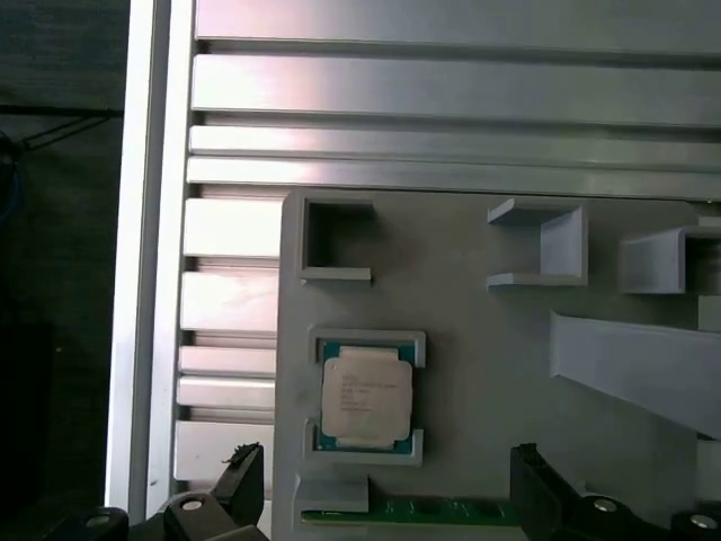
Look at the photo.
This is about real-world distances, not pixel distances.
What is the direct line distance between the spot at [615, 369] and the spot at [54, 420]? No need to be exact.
1.25 meters.
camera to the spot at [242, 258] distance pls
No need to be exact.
0.24 meters.
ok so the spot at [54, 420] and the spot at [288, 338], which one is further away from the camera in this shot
The spot at [54, 420].
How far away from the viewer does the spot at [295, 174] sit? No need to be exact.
0.24 meters.
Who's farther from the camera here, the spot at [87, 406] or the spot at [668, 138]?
The spot at [87, 406].
